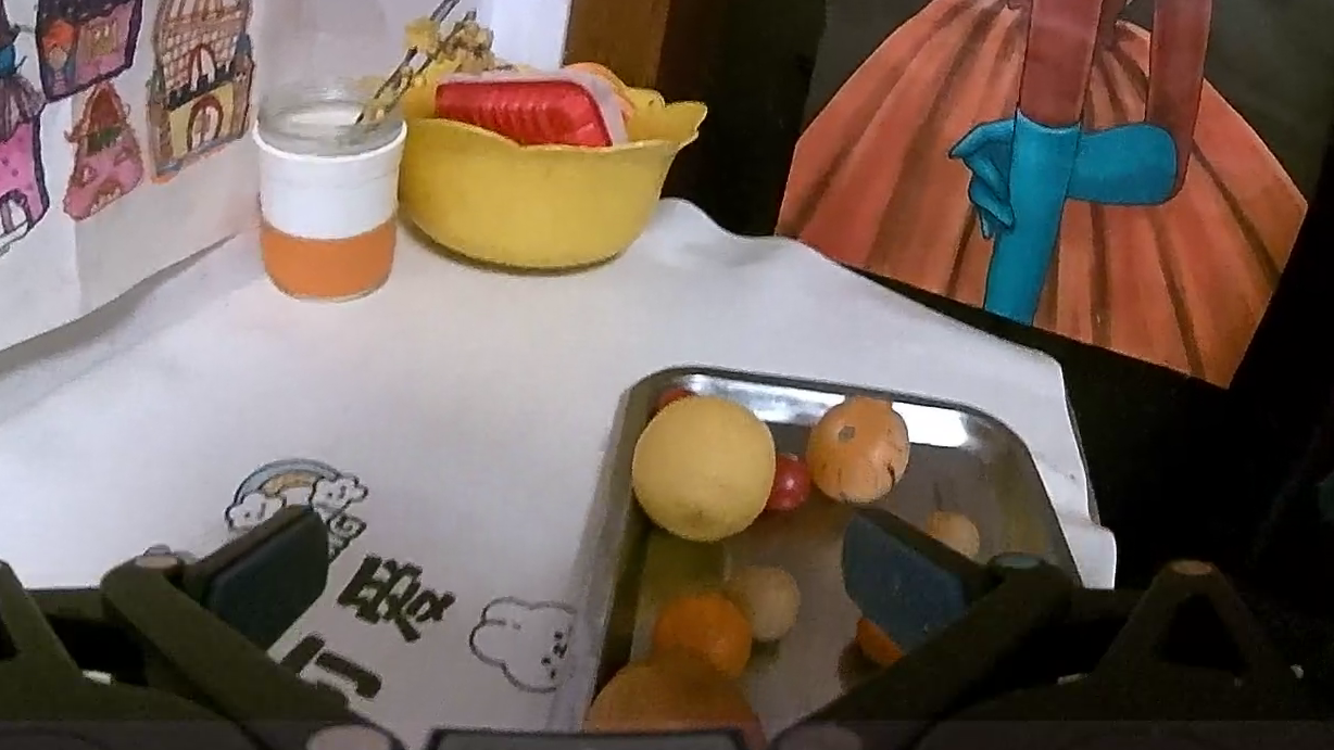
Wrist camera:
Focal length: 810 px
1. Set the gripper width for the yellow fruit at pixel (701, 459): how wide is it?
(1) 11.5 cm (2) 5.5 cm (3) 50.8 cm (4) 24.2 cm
(2) 5.5 cm
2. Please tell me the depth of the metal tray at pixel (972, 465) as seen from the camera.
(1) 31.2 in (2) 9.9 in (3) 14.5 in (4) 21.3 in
(3) 14.5 in
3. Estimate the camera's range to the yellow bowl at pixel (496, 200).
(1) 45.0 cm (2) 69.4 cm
(1) 45.0 cm
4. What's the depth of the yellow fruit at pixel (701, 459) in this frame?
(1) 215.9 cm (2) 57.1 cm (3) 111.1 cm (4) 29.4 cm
(4) 29.4 cm
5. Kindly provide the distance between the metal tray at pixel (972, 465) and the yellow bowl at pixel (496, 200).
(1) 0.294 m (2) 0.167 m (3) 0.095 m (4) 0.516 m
(1) 0.294 m
